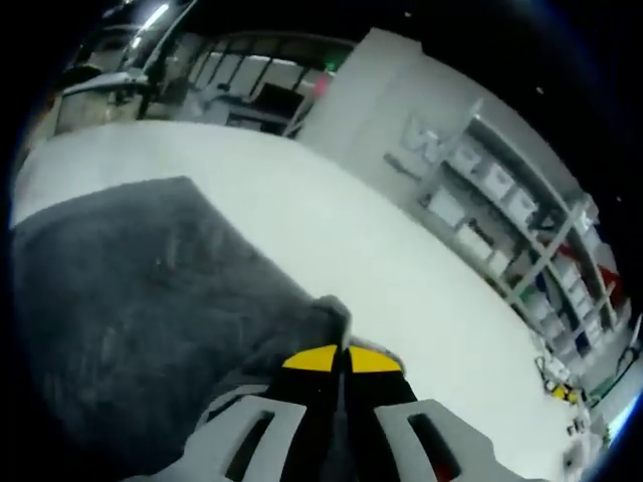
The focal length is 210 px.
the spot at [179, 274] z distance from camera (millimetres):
133
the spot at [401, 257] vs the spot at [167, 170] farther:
spot at [401, 257]
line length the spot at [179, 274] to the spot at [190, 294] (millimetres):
21
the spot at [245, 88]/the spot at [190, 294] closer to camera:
spot at [190, 294]
